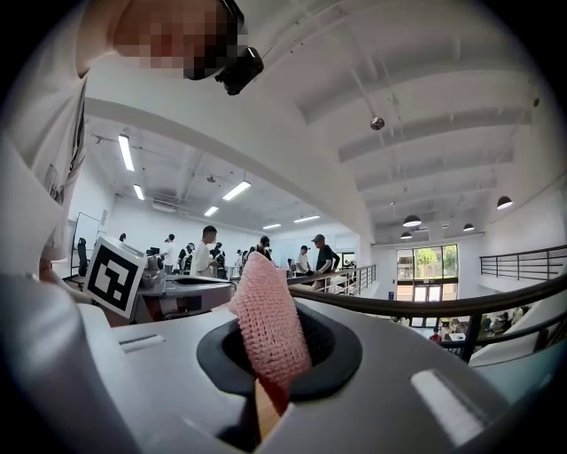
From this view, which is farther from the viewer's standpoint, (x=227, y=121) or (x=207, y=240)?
(x=207, y=240)

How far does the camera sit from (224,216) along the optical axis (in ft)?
20.95

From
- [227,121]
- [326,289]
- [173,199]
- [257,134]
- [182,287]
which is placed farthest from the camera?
[173,199]

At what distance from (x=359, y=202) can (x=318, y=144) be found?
2.69 meters

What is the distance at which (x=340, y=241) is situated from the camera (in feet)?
19.85

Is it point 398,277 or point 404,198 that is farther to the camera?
point 398,277

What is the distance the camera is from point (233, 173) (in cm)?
370.9

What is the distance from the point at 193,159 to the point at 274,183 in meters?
2.69

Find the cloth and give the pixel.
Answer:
[268, 324]

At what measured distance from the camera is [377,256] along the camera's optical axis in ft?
19.55

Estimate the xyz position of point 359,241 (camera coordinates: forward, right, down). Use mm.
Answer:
(4502, 2779, 395)

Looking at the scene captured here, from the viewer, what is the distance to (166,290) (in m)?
0.12

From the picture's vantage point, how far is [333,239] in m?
6.26

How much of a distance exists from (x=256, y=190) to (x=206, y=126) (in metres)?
3.85

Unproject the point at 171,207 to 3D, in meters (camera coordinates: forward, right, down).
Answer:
(4.681, -4.728, -0.971)

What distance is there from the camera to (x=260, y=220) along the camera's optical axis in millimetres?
7449

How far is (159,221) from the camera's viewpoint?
4.48 m

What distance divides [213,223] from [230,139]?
19.348 feet
